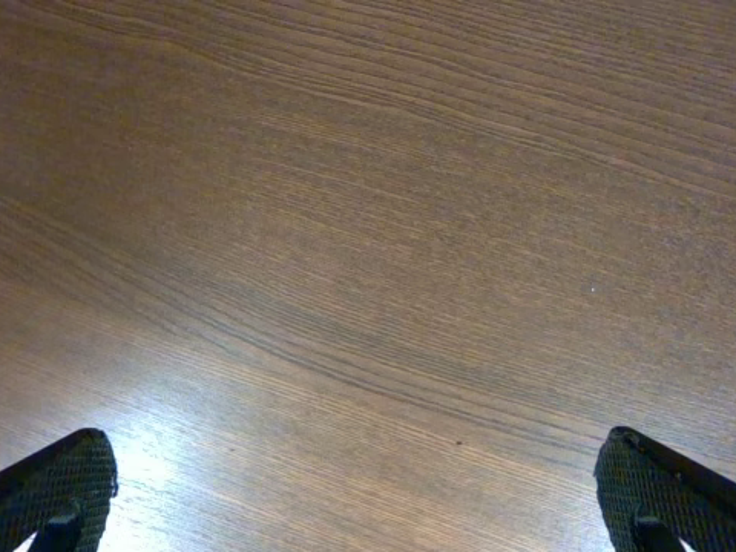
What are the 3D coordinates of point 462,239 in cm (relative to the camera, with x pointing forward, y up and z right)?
(28.8, 2.1, 5.4)

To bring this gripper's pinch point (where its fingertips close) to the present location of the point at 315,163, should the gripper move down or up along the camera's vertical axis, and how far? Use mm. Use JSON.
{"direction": "up", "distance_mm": 101}

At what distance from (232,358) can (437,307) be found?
13.7 centimetres

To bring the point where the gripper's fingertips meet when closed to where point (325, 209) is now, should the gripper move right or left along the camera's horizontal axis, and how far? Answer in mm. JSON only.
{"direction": "left", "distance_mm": 23}

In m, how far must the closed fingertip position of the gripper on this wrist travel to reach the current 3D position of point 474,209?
0.212

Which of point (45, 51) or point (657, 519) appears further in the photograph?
point (45, 51)

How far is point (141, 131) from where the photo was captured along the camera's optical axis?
31.3cm

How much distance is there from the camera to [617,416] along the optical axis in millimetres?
286

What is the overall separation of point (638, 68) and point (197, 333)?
0.985ft

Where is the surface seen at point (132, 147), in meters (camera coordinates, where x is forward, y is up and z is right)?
(0.316, 0.082, -0.151)

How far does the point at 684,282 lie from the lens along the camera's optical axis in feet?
0.889

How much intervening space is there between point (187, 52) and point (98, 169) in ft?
0.314

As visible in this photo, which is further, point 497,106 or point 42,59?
point 42,59

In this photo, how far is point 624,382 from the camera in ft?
0.928

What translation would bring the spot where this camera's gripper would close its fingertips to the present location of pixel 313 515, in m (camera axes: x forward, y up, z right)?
(0.232, -0.125, -0.034)

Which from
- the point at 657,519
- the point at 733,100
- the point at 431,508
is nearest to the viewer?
the point at 657,519

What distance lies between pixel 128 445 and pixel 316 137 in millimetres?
249

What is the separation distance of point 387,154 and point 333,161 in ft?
0.106

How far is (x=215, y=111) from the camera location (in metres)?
0.303

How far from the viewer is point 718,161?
0.261 metres

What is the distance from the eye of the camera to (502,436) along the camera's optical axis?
11.76 inches

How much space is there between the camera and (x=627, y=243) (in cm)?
27.3

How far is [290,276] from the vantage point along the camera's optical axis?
30.9cm

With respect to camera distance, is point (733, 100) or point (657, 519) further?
point (733, 100)

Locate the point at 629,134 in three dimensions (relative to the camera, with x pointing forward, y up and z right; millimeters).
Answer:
(266, 76, 140)

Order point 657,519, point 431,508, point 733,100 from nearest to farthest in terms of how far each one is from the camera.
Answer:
point 657,519 < point 733,100 < point 431,508

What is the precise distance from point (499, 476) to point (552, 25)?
259mm
